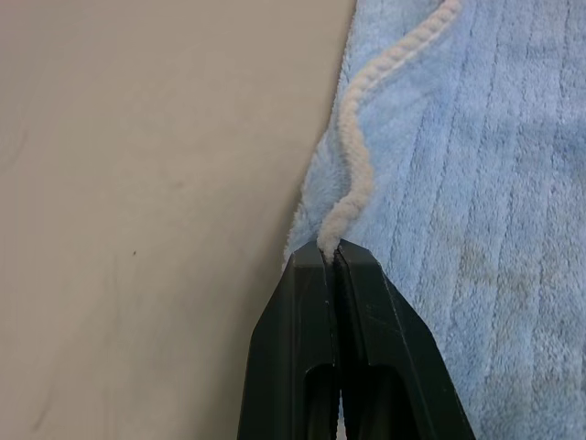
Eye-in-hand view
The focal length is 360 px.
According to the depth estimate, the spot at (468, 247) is 4.1 inches from the camera.
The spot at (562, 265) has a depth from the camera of 3.8 inches.
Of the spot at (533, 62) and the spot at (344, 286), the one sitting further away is the spot at (533, 62).
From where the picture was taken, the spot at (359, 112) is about 4.6 inches away.
